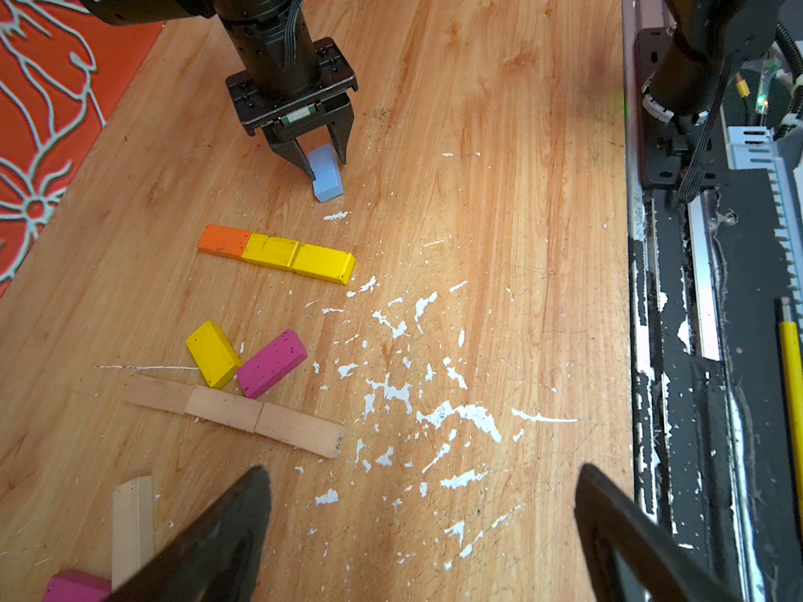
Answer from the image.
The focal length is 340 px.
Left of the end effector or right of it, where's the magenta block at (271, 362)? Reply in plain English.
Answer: Aligning the TCP with the magenta block at (271, 362) requires a shift to the left.
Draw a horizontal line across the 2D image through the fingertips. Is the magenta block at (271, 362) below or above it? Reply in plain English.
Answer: In the 2D image, the magenta block at (271, 362) is above the fingertips.
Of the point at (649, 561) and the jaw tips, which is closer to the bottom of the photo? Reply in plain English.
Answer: The point at (649, 561) is closer to the bottom edge than the jaw tips.
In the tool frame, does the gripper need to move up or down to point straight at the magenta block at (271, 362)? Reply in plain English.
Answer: For pointing at the magenta block at (271, 362), the required vertical shift in the gripper's frame is down.
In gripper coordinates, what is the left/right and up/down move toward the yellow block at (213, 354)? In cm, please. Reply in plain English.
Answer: The in-plane displacement from the gripper axis to the yellow block at (213, 354) amounts to 20.1 cm to the left and 11.0 cm down.
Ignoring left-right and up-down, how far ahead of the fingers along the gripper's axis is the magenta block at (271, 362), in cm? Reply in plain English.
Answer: The forward offset of the magenta block at (271, 362) from the gripper's fingertips along the gripper's axis is 18.7 cm.
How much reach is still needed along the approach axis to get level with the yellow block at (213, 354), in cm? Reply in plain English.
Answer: The fingertips would draw level with the yellow block at (213, 354) after a forward move of 20.2 cm.
